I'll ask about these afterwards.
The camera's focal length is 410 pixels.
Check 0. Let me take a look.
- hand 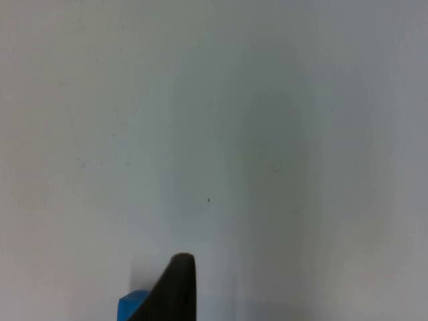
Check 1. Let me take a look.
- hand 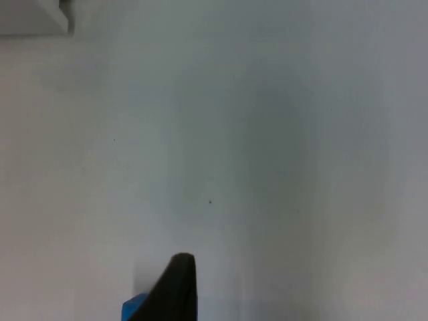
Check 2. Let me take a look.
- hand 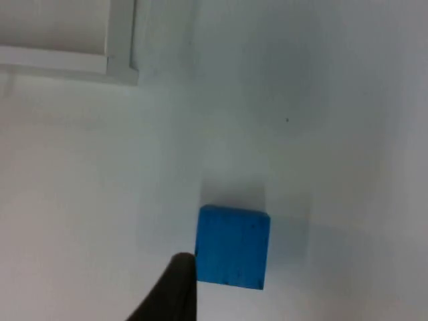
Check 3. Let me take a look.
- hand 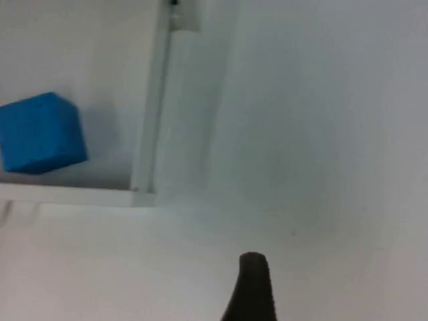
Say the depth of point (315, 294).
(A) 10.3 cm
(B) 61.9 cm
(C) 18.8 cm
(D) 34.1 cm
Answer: D
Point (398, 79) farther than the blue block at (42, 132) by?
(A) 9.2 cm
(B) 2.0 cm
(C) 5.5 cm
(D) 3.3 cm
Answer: C
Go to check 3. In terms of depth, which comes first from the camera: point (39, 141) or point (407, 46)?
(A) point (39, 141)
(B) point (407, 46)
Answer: A
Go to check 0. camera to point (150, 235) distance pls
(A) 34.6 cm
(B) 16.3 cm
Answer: A
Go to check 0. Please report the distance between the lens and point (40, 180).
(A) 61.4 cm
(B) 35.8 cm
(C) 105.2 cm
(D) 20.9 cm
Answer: B
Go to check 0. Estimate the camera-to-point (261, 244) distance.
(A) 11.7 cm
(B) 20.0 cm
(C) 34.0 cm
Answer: C
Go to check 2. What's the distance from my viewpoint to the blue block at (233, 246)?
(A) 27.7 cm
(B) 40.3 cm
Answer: A
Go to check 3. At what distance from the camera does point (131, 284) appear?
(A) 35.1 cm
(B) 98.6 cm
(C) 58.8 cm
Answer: A
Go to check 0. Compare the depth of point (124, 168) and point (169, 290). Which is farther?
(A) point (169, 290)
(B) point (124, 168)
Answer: B
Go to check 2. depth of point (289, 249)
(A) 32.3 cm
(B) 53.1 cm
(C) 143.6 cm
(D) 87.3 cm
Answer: A
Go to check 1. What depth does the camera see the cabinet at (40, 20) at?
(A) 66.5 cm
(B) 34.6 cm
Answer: B
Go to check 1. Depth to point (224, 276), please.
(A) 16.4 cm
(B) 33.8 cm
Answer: B
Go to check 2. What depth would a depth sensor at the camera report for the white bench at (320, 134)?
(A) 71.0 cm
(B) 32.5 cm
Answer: B
